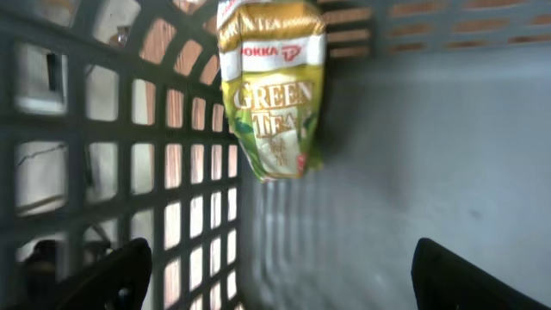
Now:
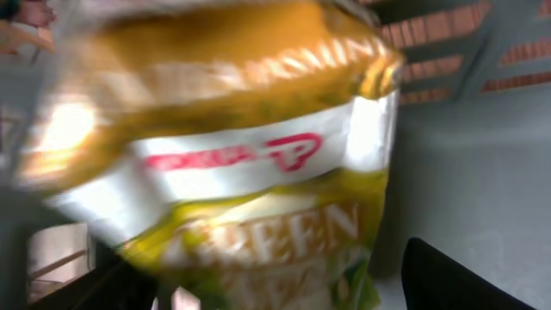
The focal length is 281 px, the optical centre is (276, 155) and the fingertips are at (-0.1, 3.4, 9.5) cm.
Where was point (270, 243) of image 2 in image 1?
[276, 96]
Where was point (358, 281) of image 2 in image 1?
[310, 130]
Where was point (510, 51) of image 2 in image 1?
[388, 30]
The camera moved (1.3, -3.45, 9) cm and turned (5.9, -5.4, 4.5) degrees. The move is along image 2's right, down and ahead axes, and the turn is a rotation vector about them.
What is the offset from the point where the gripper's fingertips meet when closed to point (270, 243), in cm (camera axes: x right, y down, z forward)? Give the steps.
Same point in image 1: (276, 96)
Lens distortion: small
Corrected for the turn = (276, 96) rotated by (-5.9, 5.4, -4.5) degrees = (299, 125)
Shift in y = 125 − 243 = -118 px
Pixels from centre = 125 − 155 = -30 px
Depth = (focal length × move down − pixels from centre × move ahead) ÷ shift = (281 × (-3.45) − (-30) × 9) ÷ (-118) = (-969.45 − (-270)) ÷ (-118) = -699.45 ÷ (-118) = 5.9 cm
Right of the camera = (x − centre x) × depth ÷ focal length = (270 − 276) × 5.9 ÷ 281 = -0.1 cm
Down from the camera = (y − centre y) × depth ÷ focal length = (243 − 155) × 5.9 ÷ 281 = 1.8 cm
Offset = (right, down, depth) − fingertips = (-0.1, 1.8, 5.9) − (-0.1, 3.4, 9.5) = (0.0, -1.6, -3.6) cm
Between the fingers? no
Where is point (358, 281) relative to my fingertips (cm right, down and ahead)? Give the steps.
Same point in image 1: (310, 130)
Lens distortion: small
Corrected for the turn = (310, 130) rotated by (-5.9, 5.4, -4.5) degrees = (336, 155)
Shift in y = 155 − 281 = -126 px
Pixels from centre = 155 − 155 = 0 px
Depth = (focal length × move down − pixels from centre × move ahead) ÷ shift = (281 × (-3.45) − 0 × 9) ÷ (-126) = (-969.45 − 0) ÷ (-126) = -969.45 ÷ (-126) = 7.7 cm
Right of the camera = (x − centre x) × depth ÷ focal length = (358 − 276) × 7.7 ÷ 281 = 2.2 cm
Down from the camera = (y − centre y) × depth ÷ focal length = (281 − 155) × 7.7 ÷ 281 = 3.5 cm
Offset = (right, down, depth) − fingertips = (2.2, 3.5, 7.7) − (-0.1, 3.4, 9.5) = (2.3, 0.1, -1.8) cm
Between the fingers? maybe
